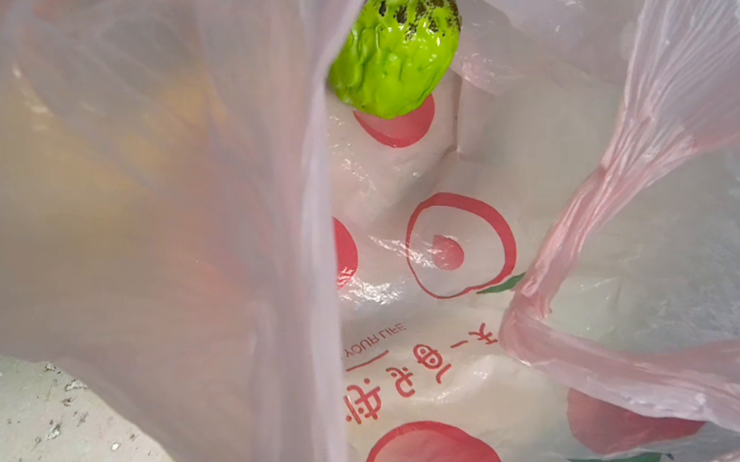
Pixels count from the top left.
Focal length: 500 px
Q: What's the distance from my viewpoint to point (476,223)?
A: 11.8in
Q: Out of point (384,67) and point (364,214), which is closer in?
A: point (384,67)
Q: Find the depth of point (440,107).
A: 12.1in
Q: How far away does point (375,107) sit from the point where this was shot?
A: 10.2in
Q: So which is further, point (703,113) or point (503,220)?
A: point (503,220)
Q: Straight-line distance, point (476,223) to point (703,113)?
A: 5.3in
